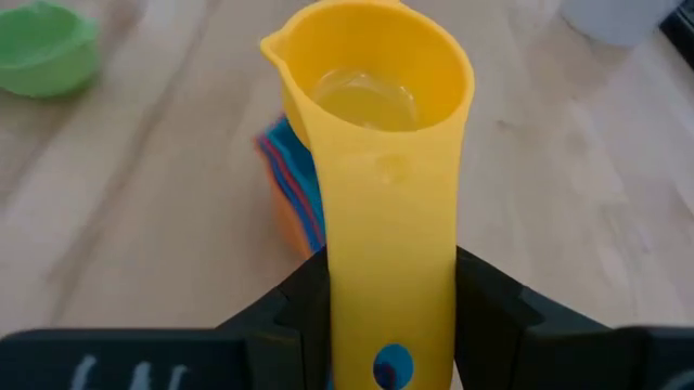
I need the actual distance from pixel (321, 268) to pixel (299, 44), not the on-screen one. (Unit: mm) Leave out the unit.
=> 79
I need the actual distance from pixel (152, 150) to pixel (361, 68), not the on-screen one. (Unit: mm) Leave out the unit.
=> 135
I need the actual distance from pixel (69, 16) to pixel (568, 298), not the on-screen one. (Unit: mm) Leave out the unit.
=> 332
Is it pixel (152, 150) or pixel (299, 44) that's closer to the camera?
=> pixel (299, 44)
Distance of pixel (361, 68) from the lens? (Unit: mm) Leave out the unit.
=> 140
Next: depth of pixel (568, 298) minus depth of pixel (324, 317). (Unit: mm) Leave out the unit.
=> 118
